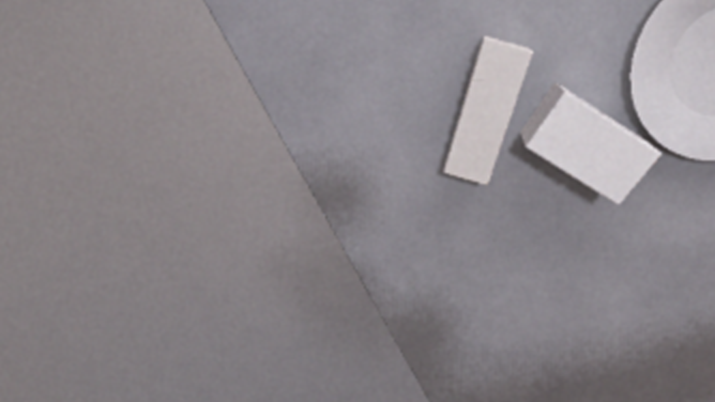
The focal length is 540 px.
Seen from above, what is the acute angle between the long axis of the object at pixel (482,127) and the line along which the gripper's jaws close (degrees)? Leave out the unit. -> 77
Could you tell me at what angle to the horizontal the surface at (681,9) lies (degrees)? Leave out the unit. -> 25
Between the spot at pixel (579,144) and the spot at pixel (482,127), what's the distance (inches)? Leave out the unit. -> 2.8
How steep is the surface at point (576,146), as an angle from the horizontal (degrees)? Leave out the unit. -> 0
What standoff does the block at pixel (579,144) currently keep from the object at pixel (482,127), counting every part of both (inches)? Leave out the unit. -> 0.6
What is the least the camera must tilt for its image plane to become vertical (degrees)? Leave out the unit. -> 68
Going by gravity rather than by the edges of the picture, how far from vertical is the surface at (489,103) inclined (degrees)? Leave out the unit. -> 90
